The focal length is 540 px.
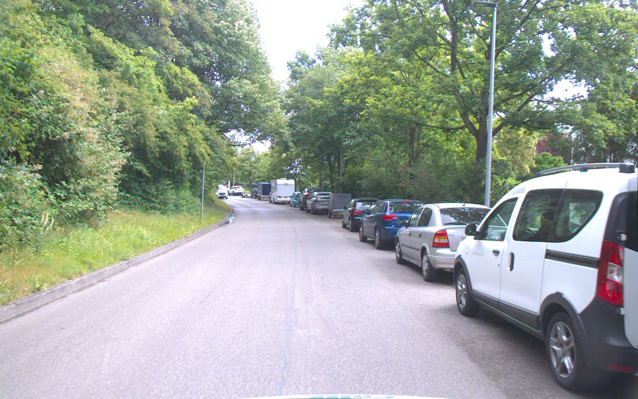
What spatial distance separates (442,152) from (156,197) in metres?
11.5

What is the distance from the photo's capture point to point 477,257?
685 centimetres

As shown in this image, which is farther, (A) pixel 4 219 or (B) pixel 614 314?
(A) pixel 4 219

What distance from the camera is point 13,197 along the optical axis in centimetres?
936

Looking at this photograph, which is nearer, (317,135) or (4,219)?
(4,219)

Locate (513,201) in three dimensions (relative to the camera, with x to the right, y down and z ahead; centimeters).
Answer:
(220, 6, 621)

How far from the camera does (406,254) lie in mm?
12297

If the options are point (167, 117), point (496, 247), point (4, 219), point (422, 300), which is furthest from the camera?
point (167, 117)

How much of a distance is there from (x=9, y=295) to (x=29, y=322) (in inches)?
28.1

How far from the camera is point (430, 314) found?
24.1ft

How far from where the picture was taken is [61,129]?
1200 cm

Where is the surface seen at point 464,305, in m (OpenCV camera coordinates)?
(1.93, 1.43, 7.37)

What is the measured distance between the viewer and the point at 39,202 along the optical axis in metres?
9.99

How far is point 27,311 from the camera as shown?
22.9 feet

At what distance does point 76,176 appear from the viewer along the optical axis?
12697mm

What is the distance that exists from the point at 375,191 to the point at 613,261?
2779 centimetres

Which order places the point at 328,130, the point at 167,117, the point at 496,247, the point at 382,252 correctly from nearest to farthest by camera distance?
1. the point at 496,247
2. the point at 382,252
3. the point at 167,117
4. the point at 328,130

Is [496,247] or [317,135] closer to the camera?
[496,247]

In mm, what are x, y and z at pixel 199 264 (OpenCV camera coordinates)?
(-2821, 1473, 12115)

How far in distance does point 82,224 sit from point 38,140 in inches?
115

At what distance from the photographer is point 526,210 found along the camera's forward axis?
563 cm

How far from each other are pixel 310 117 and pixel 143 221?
2873 centimetres

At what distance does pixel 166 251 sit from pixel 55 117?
15.4ft
